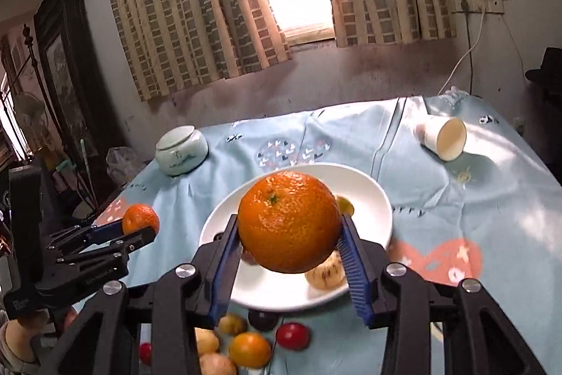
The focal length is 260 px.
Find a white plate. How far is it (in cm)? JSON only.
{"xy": [374, 217], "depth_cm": 31.5}
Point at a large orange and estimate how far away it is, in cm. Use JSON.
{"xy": [289, 221], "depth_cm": 9.3}
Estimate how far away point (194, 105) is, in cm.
130.1
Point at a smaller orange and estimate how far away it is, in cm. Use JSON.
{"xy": [140, 217], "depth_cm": 23.0}
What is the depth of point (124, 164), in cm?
109.7
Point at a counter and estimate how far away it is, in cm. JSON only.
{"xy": [508, 238], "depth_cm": 21.5}
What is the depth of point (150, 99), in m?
1.342
